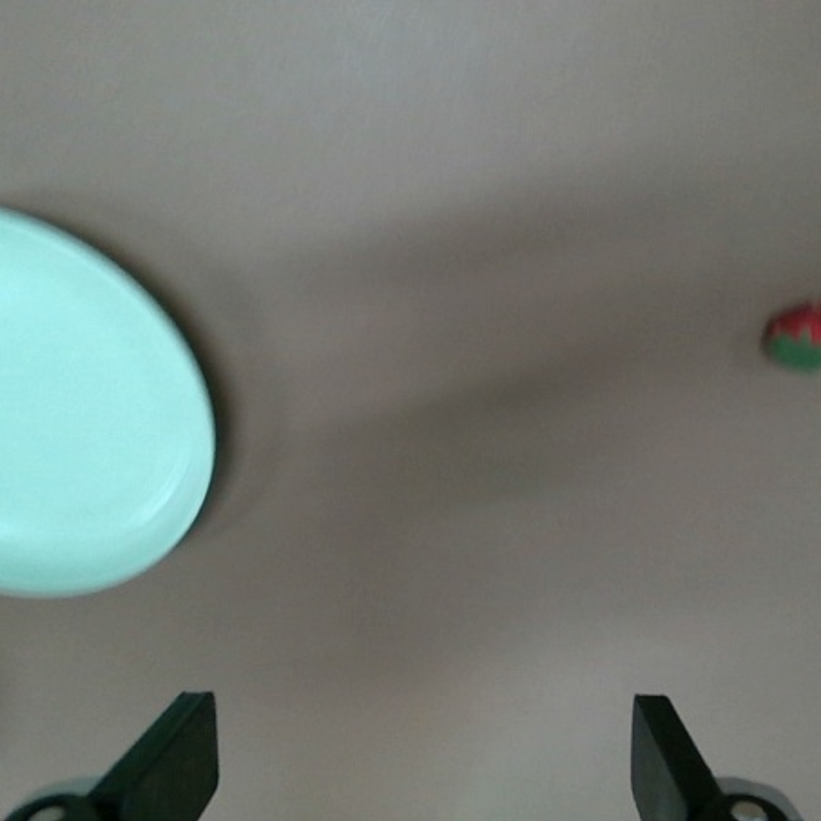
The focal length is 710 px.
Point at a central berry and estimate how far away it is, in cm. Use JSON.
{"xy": [801, 334], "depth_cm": 33.9}
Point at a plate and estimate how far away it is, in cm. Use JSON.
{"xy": [33, 401], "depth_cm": 35.0}
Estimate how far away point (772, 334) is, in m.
0.35
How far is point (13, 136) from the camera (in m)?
0.30
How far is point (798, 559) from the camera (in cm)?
41.9
